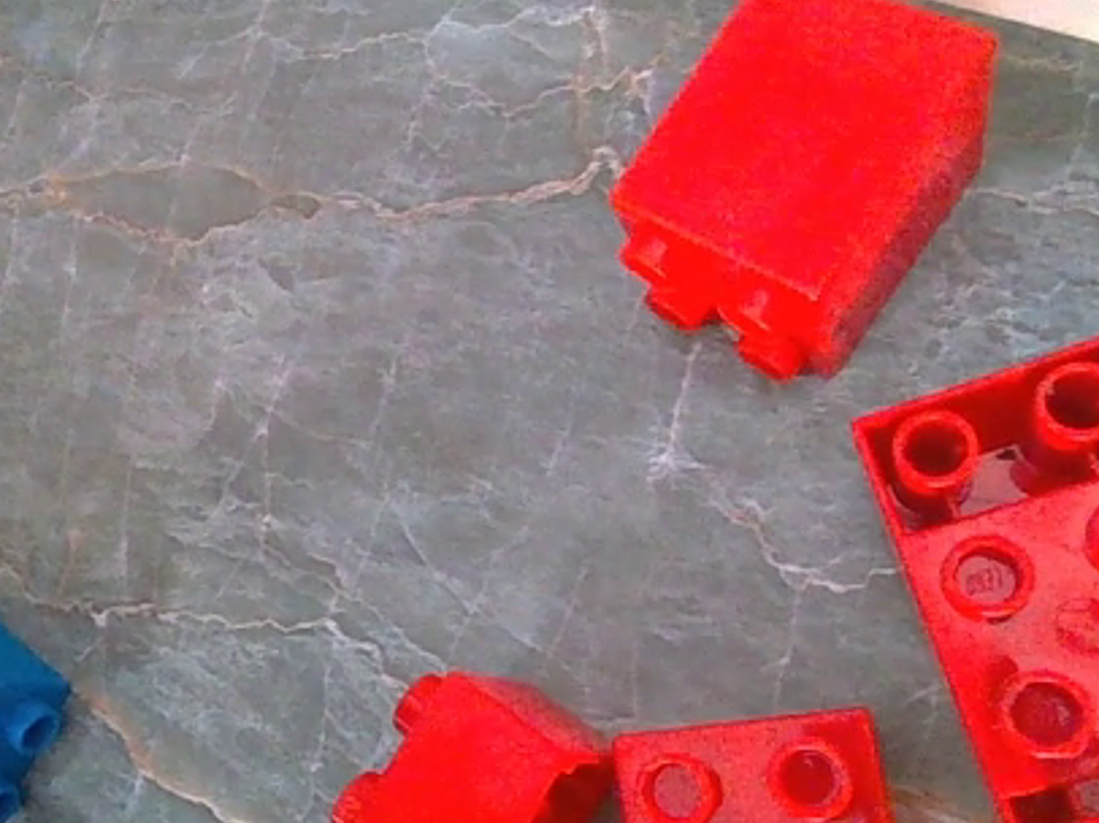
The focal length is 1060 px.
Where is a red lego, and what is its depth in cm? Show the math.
Position in the image: (816, 147)
Edges: (694, 328), (913, 6)
Size in pixels = √((913 − 694)² + (328 − 6)²) = 389 px
Actual size ≈ 4.9 cm
Distance = focal length × actual size ÷ size in pixels = 1060 × 4.9 ÷ 389 = 13.4 cm
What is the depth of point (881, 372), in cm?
15.2
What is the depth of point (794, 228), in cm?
13.0
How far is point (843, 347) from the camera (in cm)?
14.7
